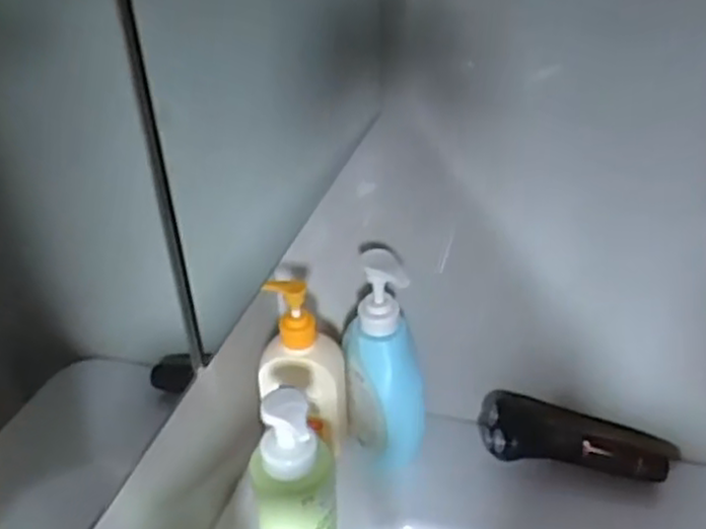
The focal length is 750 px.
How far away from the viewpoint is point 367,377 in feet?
2.127

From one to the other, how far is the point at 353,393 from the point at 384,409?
0.126ft

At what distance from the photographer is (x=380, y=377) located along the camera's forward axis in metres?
0.646

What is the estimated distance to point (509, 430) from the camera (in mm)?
679

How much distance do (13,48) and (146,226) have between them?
196mm

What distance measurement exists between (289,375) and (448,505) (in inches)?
7.48

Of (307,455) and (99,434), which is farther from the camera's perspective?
(99,434)

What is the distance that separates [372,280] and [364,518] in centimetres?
21.4

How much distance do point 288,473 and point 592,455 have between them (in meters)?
0.288

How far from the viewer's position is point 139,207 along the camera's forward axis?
720mm

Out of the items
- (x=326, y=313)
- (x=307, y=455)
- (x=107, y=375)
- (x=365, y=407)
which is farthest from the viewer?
(x=107, y=375)

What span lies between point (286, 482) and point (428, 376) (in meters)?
0.235

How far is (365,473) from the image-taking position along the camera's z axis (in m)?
0.694

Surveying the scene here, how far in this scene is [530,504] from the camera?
677mm

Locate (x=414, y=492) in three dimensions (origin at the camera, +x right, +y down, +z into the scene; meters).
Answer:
(0.056, 0.209, 0.689)

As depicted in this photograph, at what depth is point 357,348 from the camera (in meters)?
0.651

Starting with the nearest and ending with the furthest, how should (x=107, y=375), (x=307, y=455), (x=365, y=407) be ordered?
(x=307, y=455) → (x=365, y=407) → (x=107, y=375)

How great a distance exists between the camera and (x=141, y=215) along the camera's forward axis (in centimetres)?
73.0

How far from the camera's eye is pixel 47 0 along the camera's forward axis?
1.995 feet

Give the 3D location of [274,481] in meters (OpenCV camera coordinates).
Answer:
(-0.060, 0.166, 0.573)

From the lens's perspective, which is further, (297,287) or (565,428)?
(565,428)

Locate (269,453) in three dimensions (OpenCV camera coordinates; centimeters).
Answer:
(-6.4, 14.5, 57.5)

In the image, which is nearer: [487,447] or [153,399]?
[487,447]
